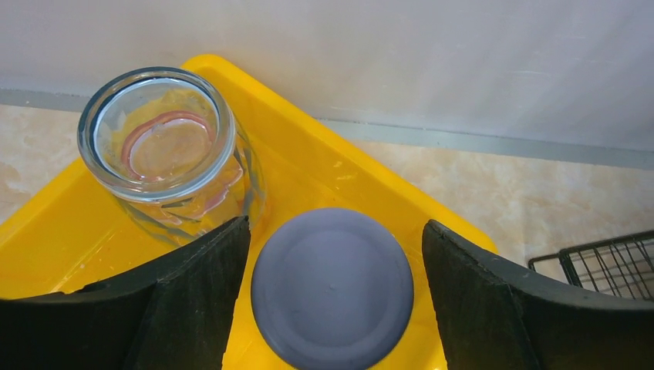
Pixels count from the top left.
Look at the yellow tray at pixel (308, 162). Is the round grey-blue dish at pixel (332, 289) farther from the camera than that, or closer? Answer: closer
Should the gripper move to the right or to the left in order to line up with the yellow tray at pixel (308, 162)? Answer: left
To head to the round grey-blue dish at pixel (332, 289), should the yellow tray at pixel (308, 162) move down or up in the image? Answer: down
